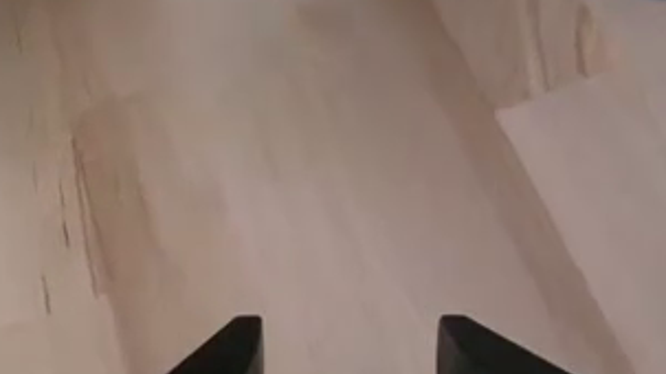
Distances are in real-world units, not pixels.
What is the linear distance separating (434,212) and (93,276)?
11.2cm

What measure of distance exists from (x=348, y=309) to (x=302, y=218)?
0.034 m

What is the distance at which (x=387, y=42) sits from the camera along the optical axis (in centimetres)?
25.8

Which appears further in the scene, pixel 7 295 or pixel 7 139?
pixel 7 139

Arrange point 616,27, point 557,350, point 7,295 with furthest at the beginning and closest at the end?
point 616,27, point 7,295, point 557,350

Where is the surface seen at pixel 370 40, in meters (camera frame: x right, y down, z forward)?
(0.013, -0.052, 0.259)

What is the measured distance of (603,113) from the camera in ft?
0.771

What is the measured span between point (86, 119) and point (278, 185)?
0.079 metres

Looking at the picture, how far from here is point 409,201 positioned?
0.748ft

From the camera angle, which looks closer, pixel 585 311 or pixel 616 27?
pixel 585 311

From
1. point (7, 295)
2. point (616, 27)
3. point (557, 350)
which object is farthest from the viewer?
point (616, 27)

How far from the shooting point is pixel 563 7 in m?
0.256

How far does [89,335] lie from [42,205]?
5.3 centimetres

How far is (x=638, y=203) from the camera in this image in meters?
0.219

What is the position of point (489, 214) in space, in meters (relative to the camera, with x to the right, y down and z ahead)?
(0.048, 0.009, 0.223)

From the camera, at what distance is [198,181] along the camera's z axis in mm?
241

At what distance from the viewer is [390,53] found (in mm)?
256

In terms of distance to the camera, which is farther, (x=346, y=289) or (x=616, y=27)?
(x=616, y=27)

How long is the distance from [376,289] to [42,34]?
0.171m

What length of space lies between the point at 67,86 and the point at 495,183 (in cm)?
16.1

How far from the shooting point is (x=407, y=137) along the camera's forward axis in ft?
0.784

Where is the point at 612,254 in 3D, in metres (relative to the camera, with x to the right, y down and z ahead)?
(0.082, 0.020, 0.213)

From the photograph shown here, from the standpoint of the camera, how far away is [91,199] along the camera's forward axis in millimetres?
242
